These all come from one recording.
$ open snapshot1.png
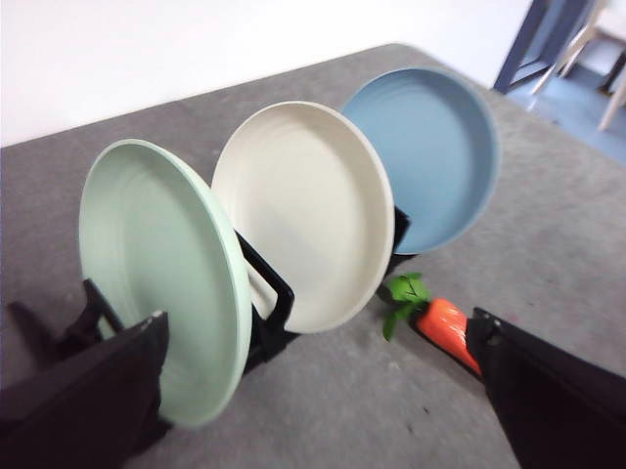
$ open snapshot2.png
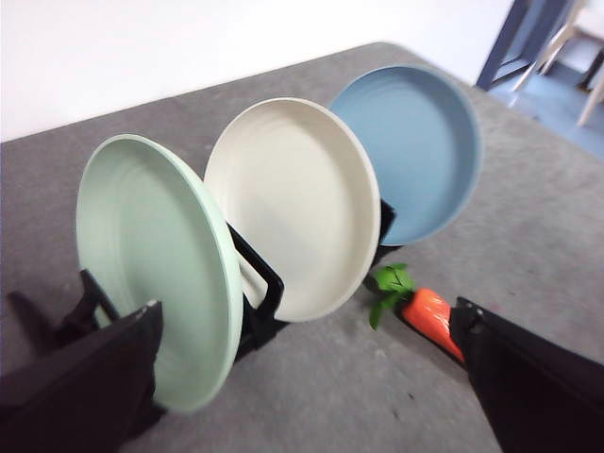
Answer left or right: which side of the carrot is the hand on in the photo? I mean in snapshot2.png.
left
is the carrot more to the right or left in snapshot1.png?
right
